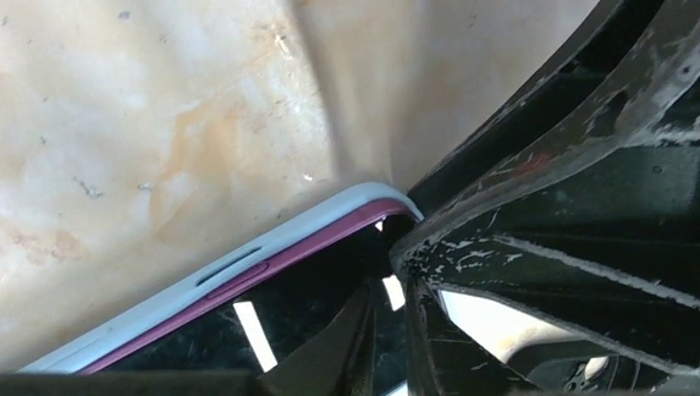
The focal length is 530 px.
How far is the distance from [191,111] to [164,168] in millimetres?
15

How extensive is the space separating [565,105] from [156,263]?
0.360 ft

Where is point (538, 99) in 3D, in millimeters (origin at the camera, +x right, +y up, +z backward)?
(46, 24, -125)

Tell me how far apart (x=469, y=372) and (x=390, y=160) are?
8.3cm

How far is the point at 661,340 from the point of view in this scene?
0.368 ft

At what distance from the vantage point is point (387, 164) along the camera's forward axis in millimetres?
156

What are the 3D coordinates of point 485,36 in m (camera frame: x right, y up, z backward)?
(0.039, 0.047, -0.152)

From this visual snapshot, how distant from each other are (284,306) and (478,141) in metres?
0.069

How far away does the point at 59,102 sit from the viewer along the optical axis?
119 mm

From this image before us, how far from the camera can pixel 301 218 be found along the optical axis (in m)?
0.150

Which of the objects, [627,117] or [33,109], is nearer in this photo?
[627,117]

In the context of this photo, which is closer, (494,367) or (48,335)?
(494,367)

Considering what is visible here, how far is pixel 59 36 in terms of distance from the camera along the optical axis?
0.375ft

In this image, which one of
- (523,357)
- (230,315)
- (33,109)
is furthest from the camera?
(523,357)

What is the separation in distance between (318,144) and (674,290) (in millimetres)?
92

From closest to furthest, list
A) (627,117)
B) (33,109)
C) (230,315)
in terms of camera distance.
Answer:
1. (627,117)
2. (33,109)
3. (230,315)

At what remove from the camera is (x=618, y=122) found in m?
0.081

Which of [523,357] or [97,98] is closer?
[97,98]

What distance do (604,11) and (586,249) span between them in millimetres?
52

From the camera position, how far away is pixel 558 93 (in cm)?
12.1

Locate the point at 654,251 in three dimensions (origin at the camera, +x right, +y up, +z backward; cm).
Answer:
(6.3, -1.1, -10.4)

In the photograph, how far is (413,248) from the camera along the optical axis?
0.135 meters

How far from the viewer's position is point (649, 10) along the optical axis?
0.102 meters
